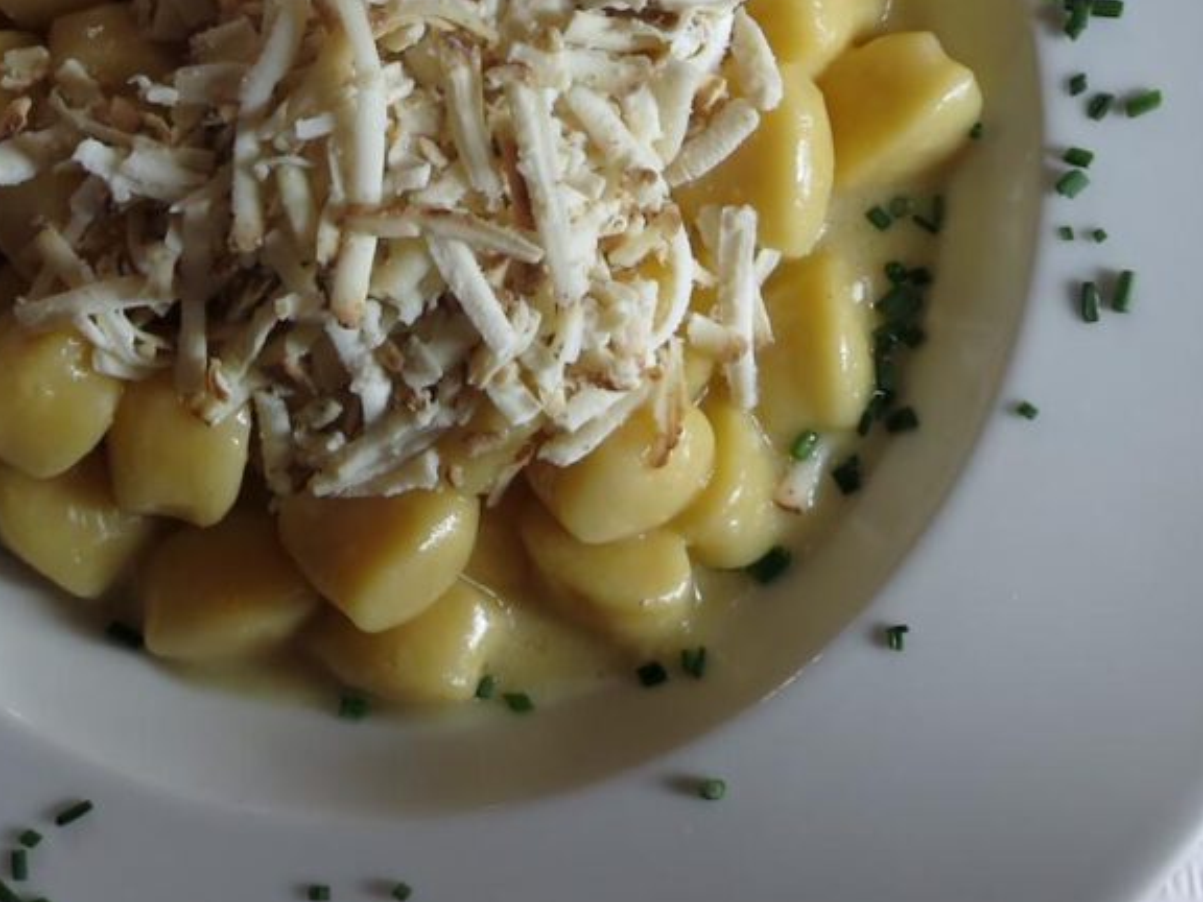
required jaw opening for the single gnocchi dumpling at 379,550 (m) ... 0.025
